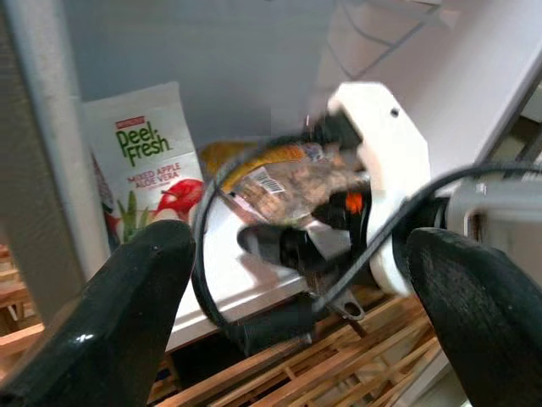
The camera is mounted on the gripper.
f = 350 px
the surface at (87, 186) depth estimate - 14cm.
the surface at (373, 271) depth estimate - 18cm.
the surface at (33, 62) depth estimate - 10cm.
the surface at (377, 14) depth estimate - 38cm.
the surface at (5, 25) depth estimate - 9cm.
